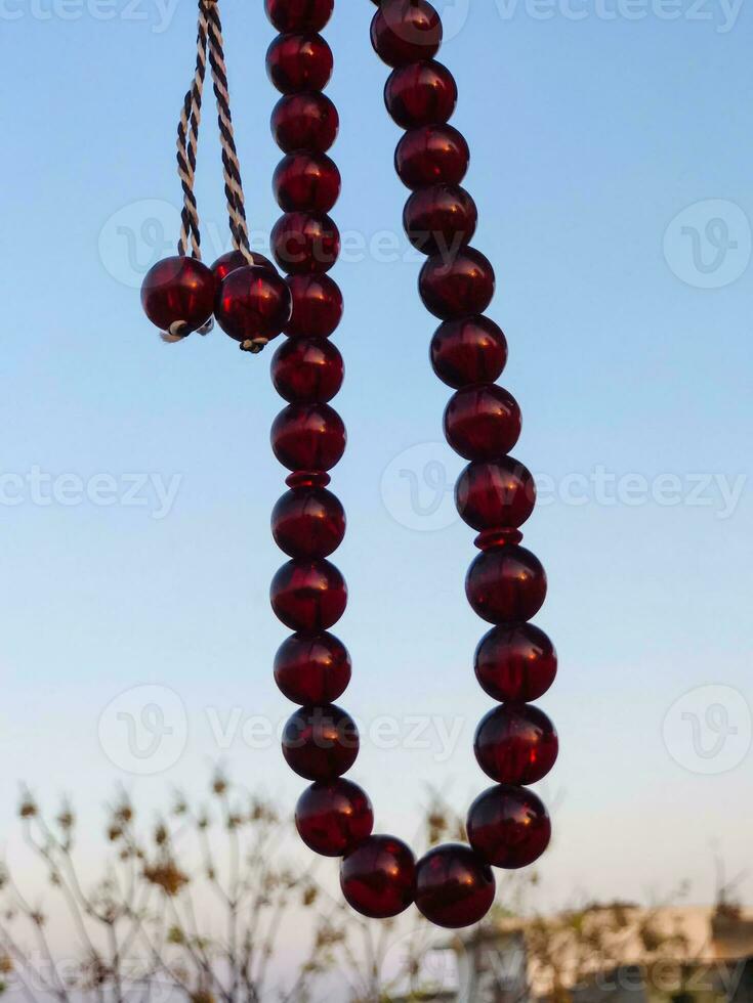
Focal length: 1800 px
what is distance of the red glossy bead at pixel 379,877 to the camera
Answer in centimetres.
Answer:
approx. 21.6 centimetres
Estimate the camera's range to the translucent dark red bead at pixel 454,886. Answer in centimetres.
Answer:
approx. 21.3 centimetres
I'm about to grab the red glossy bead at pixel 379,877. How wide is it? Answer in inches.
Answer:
approx. 0.4 inches
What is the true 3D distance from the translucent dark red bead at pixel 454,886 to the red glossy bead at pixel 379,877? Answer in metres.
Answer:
approx. 0.009 metres
